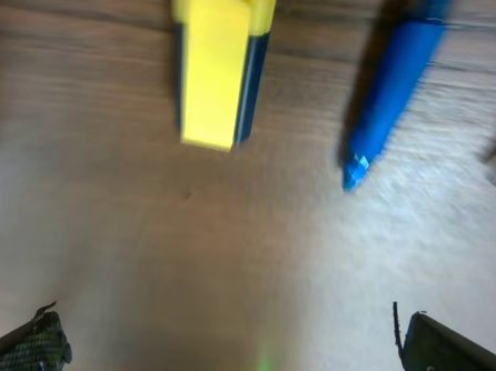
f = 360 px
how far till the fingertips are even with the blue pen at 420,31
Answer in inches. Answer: About 1.1 in along the axis.
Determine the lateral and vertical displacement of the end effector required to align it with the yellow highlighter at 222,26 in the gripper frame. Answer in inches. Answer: Move 0.1 in left and 2.9 in up.
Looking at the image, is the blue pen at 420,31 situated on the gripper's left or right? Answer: It's right for the blue pen at 420,31.
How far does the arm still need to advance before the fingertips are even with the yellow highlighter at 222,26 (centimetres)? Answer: 2.5 cm more.
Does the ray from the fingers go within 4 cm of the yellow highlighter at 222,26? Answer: No.
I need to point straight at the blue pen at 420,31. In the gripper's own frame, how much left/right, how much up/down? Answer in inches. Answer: You'd move 1.8 in right and 2.8 in up.
